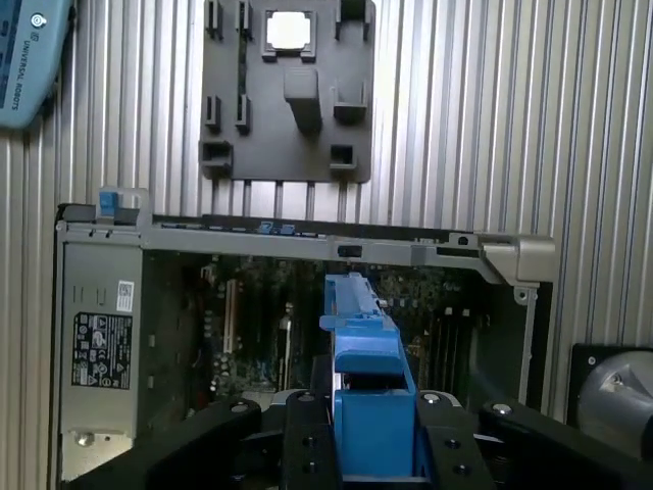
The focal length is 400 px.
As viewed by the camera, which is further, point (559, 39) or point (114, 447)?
point (559, 39)

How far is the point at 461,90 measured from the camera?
0.488m

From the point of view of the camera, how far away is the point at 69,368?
1.105 ft

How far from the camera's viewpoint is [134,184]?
497mm

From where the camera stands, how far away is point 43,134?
19.53 inches

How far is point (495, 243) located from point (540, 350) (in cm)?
10.0

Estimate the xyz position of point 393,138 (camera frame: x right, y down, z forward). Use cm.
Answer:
(8.0, -13.4, 49.1)

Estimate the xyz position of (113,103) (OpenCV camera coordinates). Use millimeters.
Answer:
(-267, -179, 493)

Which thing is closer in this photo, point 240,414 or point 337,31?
point 240,414

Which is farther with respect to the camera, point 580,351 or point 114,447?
point 580,351

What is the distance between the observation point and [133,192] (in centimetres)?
36.0

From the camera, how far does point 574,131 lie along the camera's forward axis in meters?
0.491

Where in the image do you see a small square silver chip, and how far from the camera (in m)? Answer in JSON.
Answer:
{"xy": [290, 31], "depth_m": 0.465}

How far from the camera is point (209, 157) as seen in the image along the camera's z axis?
0.469 meters

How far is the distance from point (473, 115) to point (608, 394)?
0.370 m

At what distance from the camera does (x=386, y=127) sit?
0.490m

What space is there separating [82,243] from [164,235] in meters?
0.071

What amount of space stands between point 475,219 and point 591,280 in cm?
16.6
